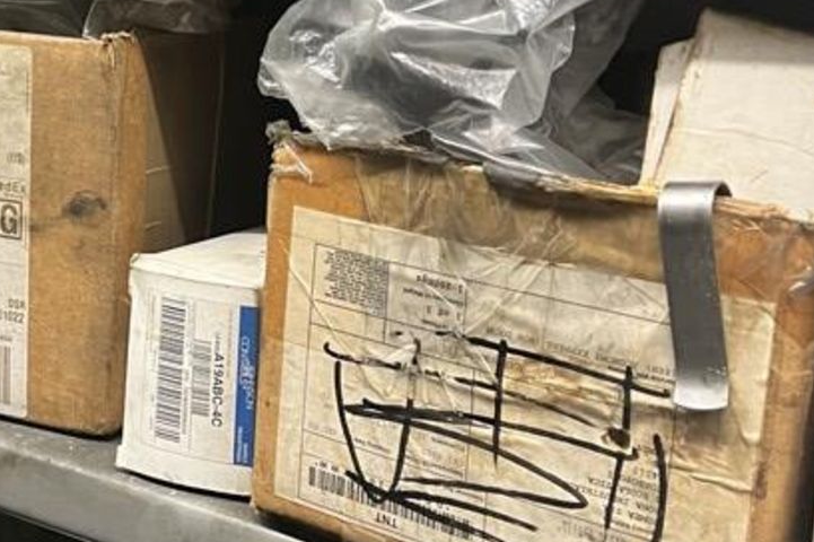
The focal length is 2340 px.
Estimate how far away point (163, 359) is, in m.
1.269
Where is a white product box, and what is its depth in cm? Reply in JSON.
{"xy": [194, 364], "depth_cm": 125.7}
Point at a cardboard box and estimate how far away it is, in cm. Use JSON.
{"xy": [541, 401], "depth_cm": 110.0}
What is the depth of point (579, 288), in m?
1.082
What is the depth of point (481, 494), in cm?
112.4
